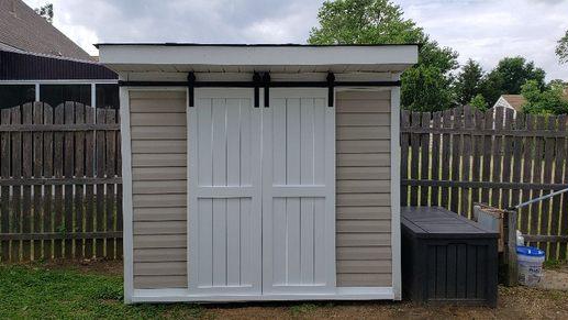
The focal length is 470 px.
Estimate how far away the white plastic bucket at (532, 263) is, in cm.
429.7
